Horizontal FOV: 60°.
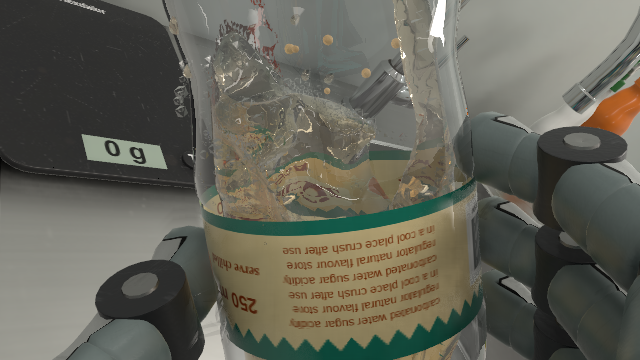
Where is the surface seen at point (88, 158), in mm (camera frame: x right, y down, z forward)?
(-157, -15, 380)

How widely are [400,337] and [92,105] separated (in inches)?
14.99

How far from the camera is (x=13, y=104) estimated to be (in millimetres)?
373

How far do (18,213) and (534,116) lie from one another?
0.993 meters

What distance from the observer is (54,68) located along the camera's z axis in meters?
0.420

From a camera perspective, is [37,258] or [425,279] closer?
[425,279]

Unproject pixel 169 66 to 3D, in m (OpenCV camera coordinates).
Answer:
(-0.139, -0.105, 0.515)

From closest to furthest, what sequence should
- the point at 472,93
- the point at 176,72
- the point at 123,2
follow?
1. the point at 176,72
2. the point at 123,2
3. the point at 472,93

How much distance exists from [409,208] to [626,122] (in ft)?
3.235

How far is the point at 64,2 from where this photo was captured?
0.483m

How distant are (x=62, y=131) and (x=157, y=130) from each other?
7.8 centimetres

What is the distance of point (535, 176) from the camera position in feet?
0.308

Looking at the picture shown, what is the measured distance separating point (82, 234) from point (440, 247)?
0.317m

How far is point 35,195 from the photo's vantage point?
358 mm

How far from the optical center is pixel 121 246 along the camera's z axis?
0.372m

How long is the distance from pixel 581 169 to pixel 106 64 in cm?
44.3

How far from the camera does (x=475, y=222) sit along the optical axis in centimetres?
10.6

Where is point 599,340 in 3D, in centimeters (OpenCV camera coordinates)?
(4.2, 2.4, 8.4)

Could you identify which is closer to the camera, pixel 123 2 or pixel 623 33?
pixel 123 2

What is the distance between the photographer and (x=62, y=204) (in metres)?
0.366

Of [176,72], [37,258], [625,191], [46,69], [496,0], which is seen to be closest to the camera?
[625,191]

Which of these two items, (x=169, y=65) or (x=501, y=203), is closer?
(x=501, y=203)

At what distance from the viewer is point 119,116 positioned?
0.428 metres
